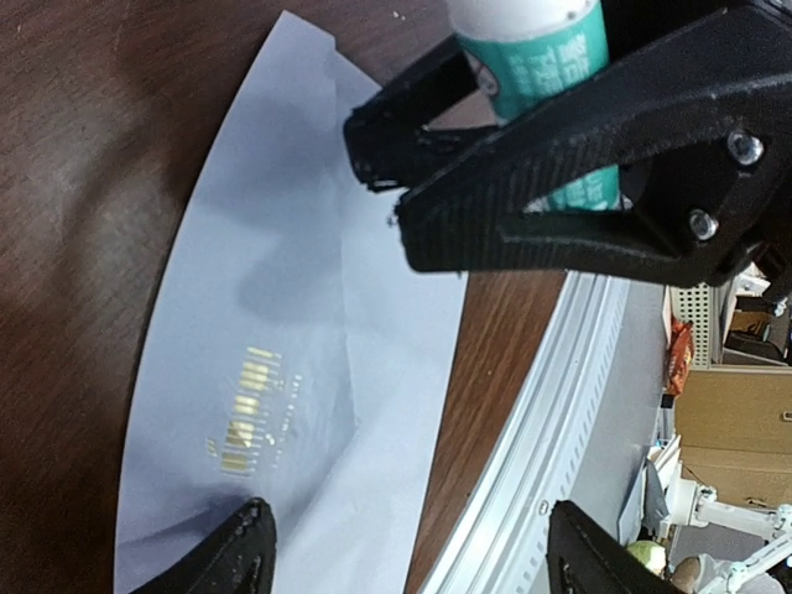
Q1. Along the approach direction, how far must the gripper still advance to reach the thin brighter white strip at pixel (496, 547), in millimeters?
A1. Roughly 66 millimeters.

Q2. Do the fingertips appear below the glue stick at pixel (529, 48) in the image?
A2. Yes.

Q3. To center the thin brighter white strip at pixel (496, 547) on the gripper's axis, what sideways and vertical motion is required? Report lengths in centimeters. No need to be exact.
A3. The gripper should go 5 centimeters right and 11 centimeters down.

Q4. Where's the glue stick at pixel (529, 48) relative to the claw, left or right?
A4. Right.

